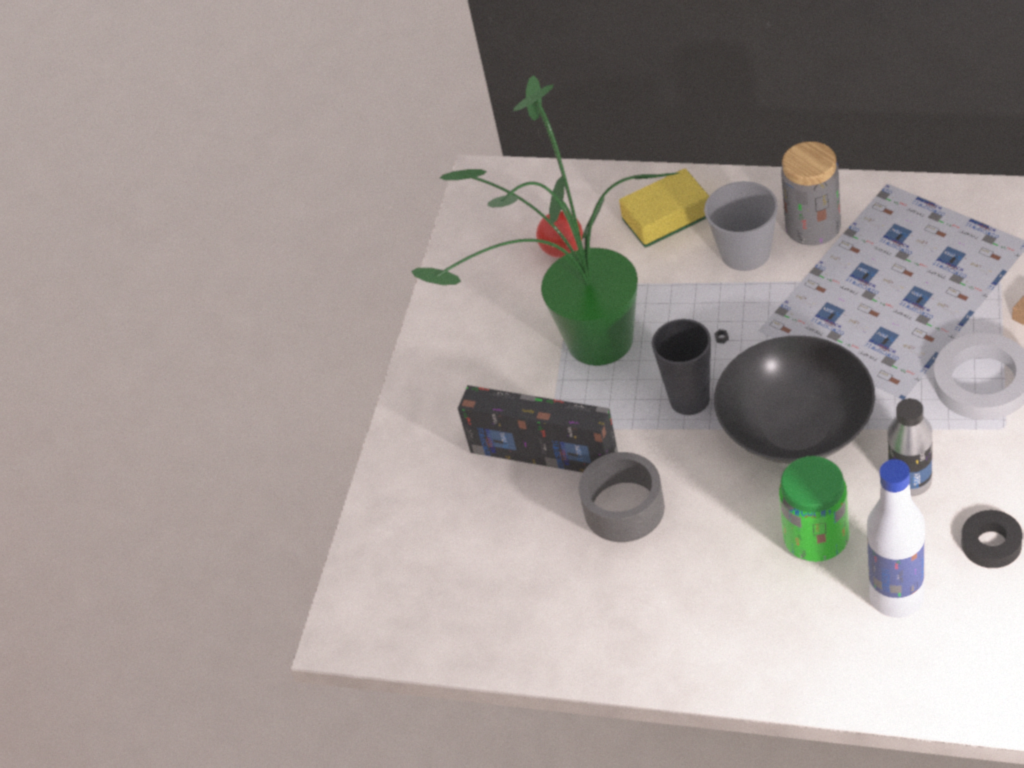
Query: What's farther from the viewpoint: the surface at (218, 496) or the bowl at (794, 398)?
Result: surface at (218, 496)
Query: Is the jar at (814, 509) or is the sponge at (664, 207) the farther one from the camera?
Result: sponge
Query: What's the 3D distance the surface at (824, 502) to the sponge at (664, 207)? (in m) Number only.
Result: 0.57
Query: Estimate depth: the surface at (890, 326). (in m) Number only.
Result: 2.42
Query: Need to know if the surface at (275, 351) is further from the camera than the surface at (824, 502). Return a boolean.
Result: True
Query: Work out how far the surface at (676, 458) is from the camera's viewpoint. (in m) Number only.
Result: 2.35
Query: How far from the camera would you say the surface at (844, 358) is? (in m) Number only.
Result: 2.35
Query: camera to the surface at (150, 631) distance pls
(in m) Number only.
Result: 3.40
